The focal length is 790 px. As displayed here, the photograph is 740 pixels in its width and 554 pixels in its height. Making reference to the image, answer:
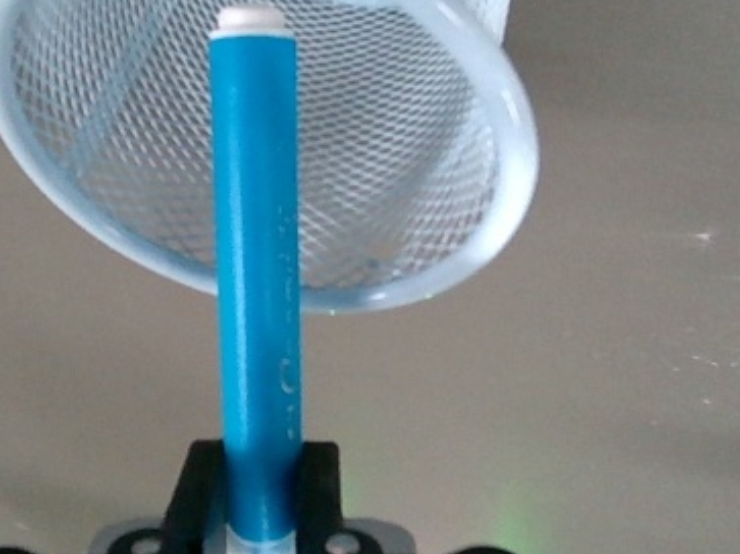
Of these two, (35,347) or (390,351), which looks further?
(35,347)

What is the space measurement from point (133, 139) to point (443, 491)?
1.203 feet

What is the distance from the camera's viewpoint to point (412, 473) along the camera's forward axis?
1.516ft

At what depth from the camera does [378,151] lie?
0.176 metres

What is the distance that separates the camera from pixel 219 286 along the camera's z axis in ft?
0.447

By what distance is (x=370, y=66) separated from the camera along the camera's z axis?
0.189 m

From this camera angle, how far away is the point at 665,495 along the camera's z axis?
0.417 metres

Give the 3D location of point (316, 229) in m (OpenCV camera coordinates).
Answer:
(-0.011, -0.010, 0.164)

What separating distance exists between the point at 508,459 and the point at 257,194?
0.327 meters

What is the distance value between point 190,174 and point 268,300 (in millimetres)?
42

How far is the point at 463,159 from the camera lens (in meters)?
0.152

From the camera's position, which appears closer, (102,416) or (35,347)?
(35,347)

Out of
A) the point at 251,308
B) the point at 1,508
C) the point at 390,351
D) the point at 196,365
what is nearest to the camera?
the point at 251,308

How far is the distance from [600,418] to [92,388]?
11.29 inches

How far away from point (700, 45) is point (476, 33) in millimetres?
139

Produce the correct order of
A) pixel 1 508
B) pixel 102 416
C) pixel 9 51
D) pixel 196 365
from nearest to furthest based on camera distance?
pixel 9 51
pixel 196 365
pixel 102 416
pixel 1 508

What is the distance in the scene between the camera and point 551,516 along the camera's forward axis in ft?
1.534

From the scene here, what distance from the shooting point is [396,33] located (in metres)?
0.192

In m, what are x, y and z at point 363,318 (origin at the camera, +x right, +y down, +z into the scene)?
(-0.003, 0.018, 0.345)

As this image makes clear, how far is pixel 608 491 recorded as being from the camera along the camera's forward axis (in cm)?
42.7

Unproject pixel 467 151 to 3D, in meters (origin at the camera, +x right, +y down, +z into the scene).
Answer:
(0.018, -0.024, 0.152)

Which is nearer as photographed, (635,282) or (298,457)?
(298,457)

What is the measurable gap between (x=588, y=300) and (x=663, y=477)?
14.6 centimetres
